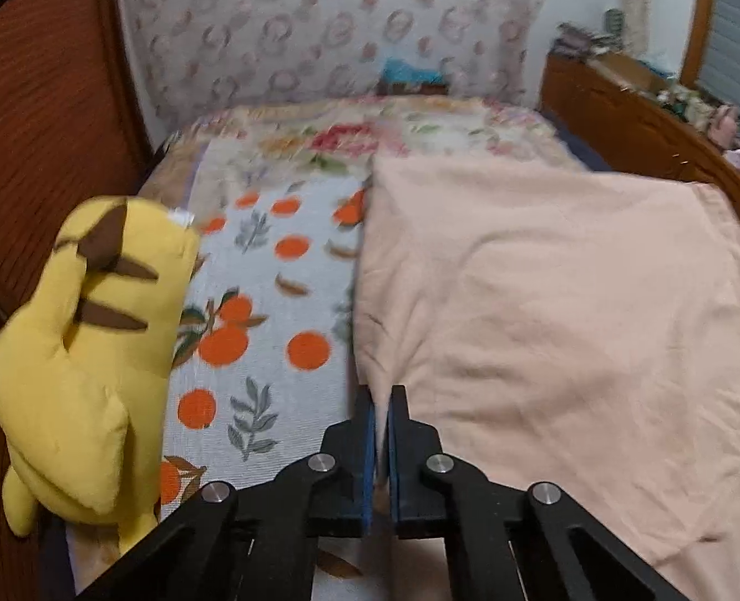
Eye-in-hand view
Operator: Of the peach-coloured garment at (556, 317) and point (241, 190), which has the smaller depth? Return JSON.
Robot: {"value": "peach-coloured garment at (556, 317)"}
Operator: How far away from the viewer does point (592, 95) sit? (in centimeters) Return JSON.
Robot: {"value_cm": 129.1}
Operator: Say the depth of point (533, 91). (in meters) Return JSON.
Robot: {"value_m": 1.685}
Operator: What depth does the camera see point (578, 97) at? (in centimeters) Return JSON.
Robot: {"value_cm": 139.8}
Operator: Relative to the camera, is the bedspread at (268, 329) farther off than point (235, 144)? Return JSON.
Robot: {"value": false}
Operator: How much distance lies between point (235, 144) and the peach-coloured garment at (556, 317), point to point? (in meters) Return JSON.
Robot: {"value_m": 0.945}
